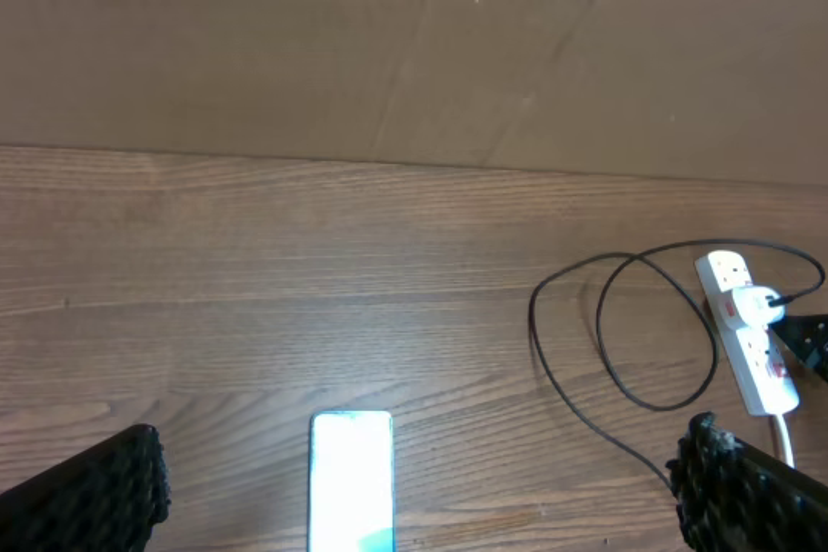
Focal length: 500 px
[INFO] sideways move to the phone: left: 50 mm
